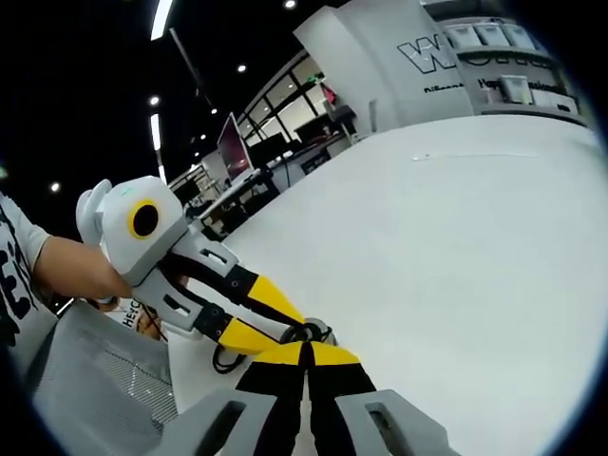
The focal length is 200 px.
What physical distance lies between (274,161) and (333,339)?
9.514 ft

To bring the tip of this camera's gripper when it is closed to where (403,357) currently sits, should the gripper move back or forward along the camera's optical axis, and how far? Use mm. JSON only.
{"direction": "back", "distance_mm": 23}

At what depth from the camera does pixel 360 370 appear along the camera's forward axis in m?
0.07

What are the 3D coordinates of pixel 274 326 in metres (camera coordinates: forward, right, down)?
(0.186, -0.033, 0.084)

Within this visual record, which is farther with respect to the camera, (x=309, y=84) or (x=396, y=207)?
(x=309, y=84)

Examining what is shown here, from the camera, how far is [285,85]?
311.4cm

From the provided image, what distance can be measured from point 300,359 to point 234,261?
9.9cm

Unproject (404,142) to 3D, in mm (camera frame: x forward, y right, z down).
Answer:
(546, 321, -328)

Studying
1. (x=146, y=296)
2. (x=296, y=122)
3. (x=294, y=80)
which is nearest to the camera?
(x=146, y=296)

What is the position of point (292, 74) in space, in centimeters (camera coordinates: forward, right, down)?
(283.9, -28.3, -322.3)

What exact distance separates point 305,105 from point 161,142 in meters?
2.93

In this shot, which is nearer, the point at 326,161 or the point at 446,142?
the point at 446,142

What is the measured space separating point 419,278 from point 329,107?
2.71 m

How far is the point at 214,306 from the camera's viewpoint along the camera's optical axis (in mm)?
125

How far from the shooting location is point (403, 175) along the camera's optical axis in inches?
13.05

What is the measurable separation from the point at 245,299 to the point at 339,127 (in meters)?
2.75

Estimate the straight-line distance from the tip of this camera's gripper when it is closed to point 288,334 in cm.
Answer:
2.6

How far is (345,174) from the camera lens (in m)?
0.52

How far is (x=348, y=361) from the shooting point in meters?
0.08

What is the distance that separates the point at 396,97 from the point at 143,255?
2.46 m

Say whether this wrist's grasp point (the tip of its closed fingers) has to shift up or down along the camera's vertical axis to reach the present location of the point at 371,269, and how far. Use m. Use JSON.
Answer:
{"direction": "up", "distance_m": 0.036}

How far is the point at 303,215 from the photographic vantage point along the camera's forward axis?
0.40 m

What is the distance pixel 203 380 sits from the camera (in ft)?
0.51

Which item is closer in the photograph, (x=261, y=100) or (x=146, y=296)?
(x=146, y=296)

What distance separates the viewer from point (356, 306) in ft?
0.52

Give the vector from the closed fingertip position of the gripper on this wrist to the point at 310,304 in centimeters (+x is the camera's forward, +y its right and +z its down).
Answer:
(6.3, -0.1, -0.1)

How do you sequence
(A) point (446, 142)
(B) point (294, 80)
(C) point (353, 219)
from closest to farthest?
(C) point (353, 219) → (A) point (446, 142) → (B) point (294, 80)
